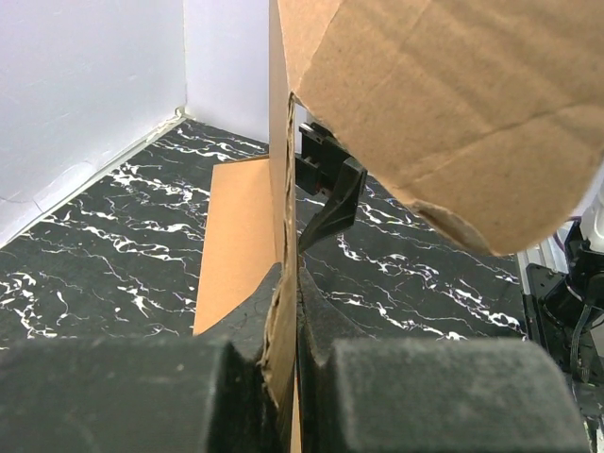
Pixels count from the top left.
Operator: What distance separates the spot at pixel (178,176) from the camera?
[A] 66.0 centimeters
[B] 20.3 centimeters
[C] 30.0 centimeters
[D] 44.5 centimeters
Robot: [A] 66.0 centimeters
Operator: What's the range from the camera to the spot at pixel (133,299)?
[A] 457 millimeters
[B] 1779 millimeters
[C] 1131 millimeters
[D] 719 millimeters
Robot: [A] 457 millimeters
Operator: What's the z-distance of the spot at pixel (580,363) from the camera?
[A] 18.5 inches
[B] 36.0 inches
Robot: [A] 18.5 inches
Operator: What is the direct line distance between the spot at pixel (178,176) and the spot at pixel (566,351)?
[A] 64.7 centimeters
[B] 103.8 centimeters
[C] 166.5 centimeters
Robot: [A] 64.7 centimeters
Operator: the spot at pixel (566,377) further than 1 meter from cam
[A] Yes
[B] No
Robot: [B] No
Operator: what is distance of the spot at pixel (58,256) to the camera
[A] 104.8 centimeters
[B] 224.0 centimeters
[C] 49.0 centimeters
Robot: [C] 49.0 centimeters
